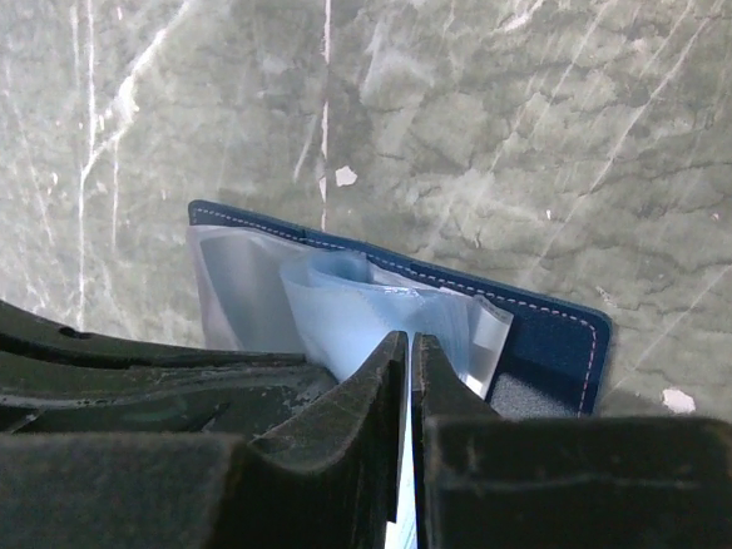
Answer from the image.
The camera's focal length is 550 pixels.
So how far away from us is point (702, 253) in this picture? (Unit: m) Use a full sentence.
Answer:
The camera is separated from point (702, 253) by 0.110 metres.
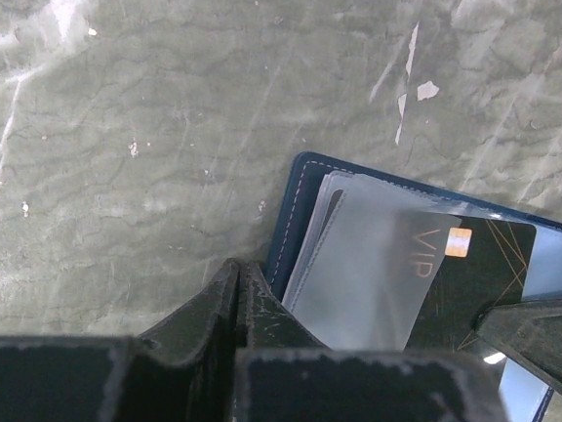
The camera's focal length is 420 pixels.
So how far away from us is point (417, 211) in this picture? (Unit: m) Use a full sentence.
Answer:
The camera is separated from point (417, 211) by 0.164 metres.
